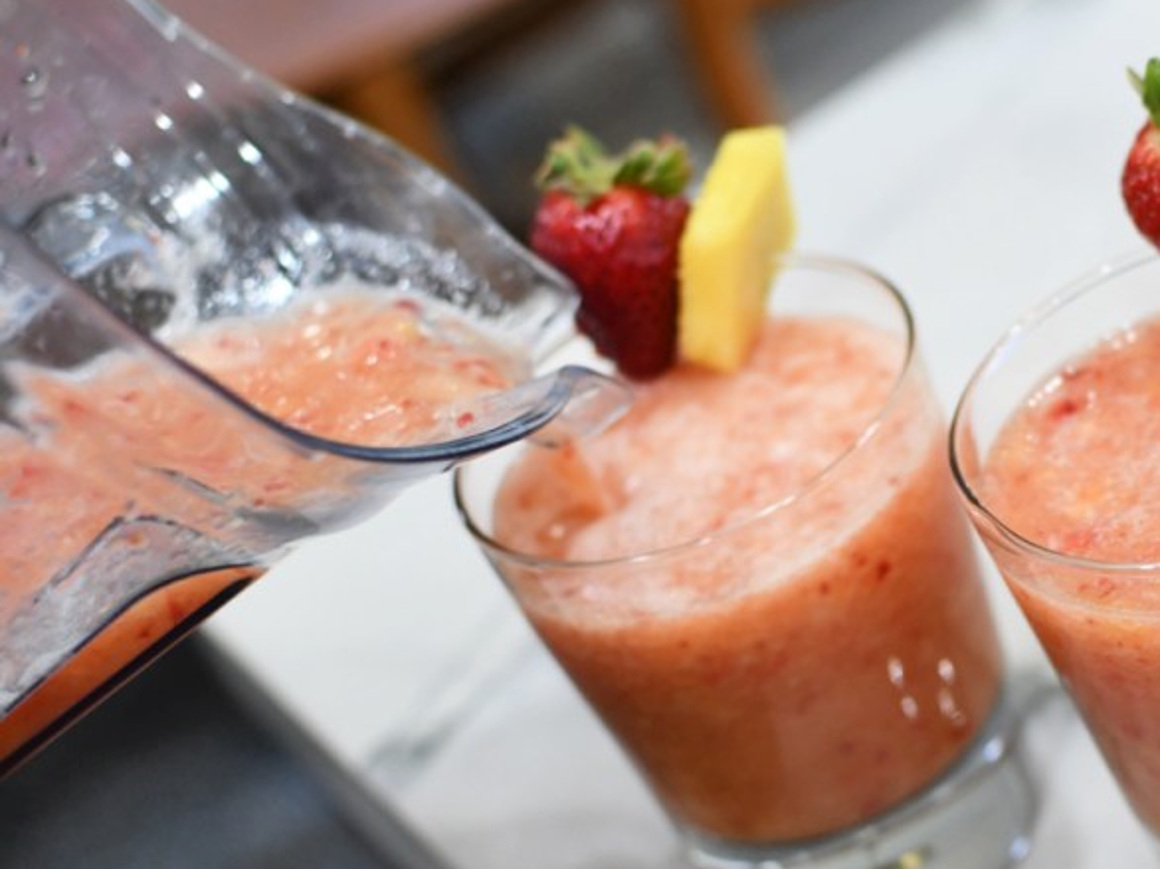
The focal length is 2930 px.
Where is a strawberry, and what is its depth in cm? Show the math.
Position in the image: (616, 242)
Endpoints: (590, 135), (644, 379)
Apparent size = √((644 − 590)² + (379 − 135)²) = 250 px
Real size ≈ 4.5 cm
Distance from the camera = focal length × real size ÷ apparent size = 2930 × 4.5 ÷ 250 = 52.7 cm
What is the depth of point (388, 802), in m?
0.62
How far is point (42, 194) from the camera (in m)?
0.52
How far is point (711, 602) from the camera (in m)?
0.50
